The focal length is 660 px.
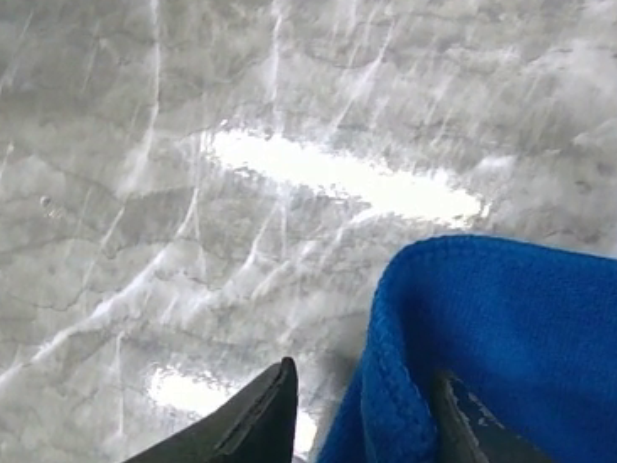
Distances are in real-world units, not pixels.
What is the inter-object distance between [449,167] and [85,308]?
0.346ft

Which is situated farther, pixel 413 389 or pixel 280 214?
pixel 280 214

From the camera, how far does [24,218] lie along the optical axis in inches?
7.59

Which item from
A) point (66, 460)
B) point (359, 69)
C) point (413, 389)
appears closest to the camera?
point (413, 389)

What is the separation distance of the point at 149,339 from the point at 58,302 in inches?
1.15

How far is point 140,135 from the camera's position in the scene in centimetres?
18.2

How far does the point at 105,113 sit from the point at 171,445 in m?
0.11

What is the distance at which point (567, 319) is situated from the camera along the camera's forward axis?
0.14 metres

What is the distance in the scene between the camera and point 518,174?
152 millimetres

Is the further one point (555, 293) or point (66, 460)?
point (66, 460)

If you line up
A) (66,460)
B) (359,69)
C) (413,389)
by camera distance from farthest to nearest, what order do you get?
(66,460)
(359,69)
(413,389)

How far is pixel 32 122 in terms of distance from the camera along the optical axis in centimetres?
19.2

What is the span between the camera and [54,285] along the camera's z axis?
0.623ft

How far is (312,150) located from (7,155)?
88 mm

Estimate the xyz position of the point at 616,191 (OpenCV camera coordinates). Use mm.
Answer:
(70, -9, 145)

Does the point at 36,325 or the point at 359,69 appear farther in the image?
the point at 36,325

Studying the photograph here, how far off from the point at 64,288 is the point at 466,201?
0.11m

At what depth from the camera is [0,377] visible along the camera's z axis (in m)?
0.20

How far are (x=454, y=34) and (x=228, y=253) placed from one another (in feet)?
0.25

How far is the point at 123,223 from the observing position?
0.601ft

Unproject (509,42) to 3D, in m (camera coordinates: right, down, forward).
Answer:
(0.047, -0.043, 0.153)

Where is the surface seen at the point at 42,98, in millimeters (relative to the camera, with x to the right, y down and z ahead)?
(-71, -35, 191)

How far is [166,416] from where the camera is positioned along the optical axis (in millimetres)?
179
